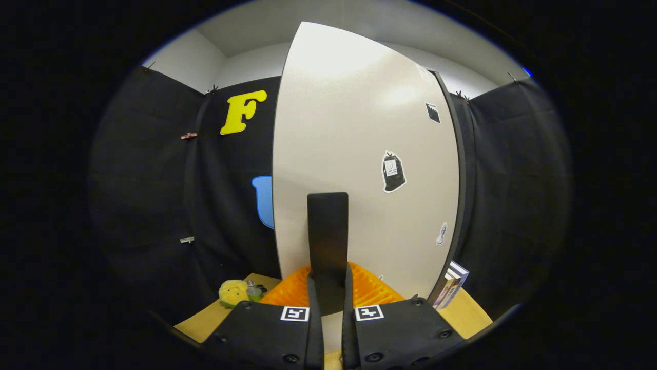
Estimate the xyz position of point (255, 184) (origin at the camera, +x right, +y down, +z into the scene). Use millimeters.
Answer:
(-364, -38, 737)

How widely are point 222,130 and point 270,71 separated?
506 mm

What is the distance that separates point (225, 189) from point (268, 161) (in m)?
0.291

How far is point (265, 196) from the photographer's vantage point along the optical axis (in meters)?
0.737

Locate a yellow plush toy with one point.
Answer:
[232, 292]

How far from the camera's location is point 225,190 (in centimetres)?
73.7

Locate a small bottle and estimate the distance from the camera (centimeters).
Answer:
(253, 292), 44.8 centimeters

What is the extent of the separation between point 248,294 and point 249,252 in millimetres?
347

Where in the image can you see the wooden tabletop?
[205, 321]

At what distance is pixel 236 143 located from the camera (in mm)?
729

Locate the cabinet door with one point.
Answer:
(359, 154)

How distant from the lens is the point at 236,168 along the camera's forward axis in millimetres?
739

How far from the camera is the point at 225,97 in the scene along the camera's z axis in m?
0.700

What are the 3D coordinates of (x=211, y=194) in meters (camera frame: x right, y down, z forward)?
(-0.636, 0.017, 0.724)

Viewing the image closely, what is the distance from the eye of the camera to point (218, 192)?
725mm

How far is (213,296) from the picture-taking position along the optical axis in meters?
0.653

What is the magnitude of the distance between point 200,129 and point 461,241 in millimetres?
1702

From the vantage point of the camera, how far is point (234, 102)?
2.317 ft
